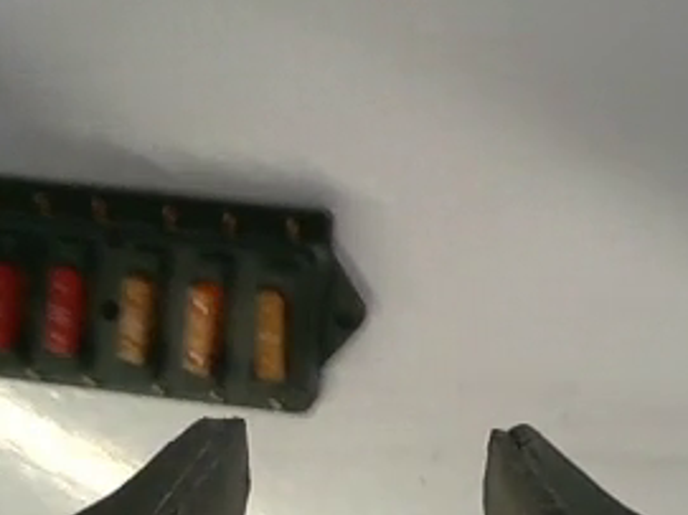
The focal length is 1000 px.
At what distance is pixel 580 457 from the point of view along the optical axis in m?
0.25

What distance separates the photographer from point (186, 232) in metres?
0.25

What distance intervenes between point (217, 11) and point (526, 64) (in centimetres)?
7.8

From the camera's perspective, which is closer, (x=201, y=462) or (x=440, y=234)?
(x=201, y=462)

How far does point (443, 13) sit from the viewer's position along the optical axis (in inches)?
9.61

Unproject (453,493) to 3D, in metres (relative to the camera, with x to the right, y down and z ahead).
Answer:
(0.029, 0.062, 0.258)

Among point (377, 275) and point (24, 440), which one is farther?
point (24, 440)

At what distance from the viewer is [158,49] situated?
0.843 feet

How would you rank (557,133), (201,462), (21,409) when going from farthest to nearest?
1. (21,409)
2. (557,133)
3. (201,462)

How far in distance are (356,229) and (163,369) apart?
59 millimetres

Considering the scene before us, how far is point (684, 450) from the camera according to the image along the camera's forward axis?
24.7 cm

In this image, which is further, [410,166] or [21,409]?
[21,409]

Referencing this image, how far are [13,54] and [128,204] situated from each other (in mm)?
51

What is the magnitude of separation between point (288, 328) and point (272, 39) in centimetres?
7.3

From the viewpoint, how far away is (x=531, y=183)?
0.24 metres

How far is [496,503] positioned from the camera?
134mm

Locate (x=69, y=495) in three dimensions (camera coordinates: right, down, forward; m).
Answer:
(-0.076, 0.067, 0.277)

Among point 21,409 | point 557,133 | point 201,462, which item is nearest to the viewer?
point 201,462

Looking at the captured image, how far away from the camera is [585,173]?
0.796ft

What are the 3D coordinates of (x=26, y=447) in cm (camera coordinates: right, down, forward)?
(-8.8, 5.3, 27.7)

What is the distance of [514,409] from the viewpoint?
25.2 cm

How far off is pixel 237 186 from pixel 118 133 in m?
0.03

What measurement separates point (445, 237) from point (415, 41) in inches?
1.90
